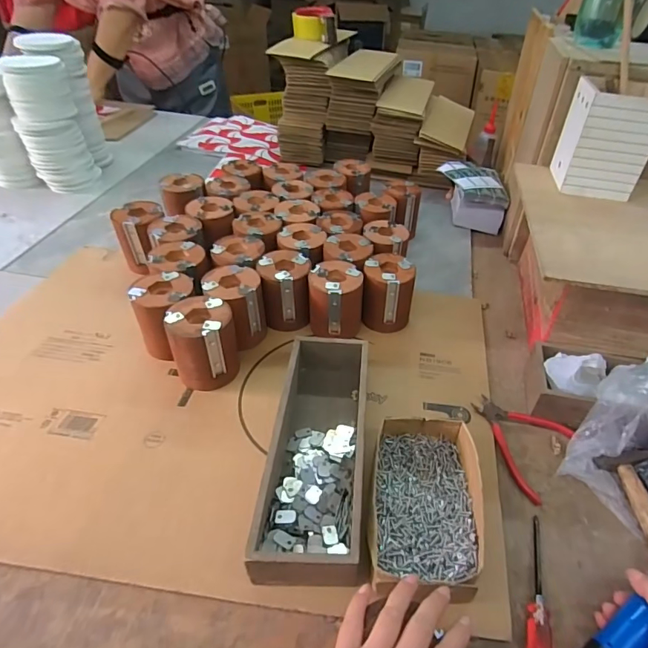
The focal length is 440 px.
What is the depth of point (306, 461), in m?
0.476
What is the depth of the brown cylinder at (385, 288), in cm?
68.9
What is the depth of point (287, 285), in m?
0.637
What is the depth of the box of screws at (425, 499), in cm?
46.2
